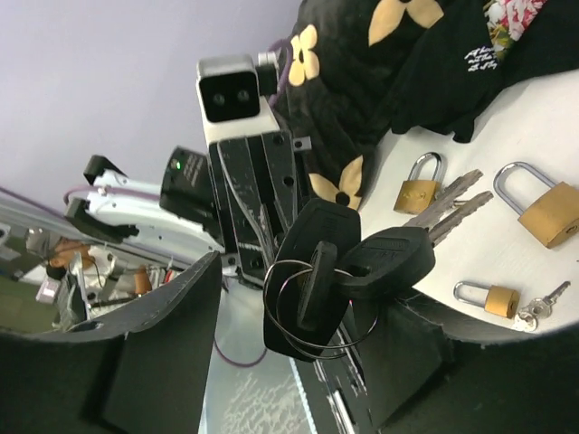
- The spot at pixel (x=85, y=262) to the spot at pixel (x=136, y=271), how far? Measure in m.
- Just about 0.127 metres.
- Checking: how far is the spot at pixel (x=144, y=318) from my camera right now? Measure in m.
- The camera is 0.079 metres from the spot at pixel (x=144, y=318).
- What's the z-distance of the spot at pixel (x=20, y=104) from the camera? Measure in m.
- Somewhere near 0.736 metres.
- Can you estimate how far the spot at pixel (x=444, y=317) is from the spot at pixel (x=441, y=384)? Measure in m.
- Roughly 0.021 metres.
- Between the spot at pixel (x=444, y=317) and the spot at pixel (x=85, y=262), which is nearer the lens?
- That would be the spot at pixel (x=444, y=317).
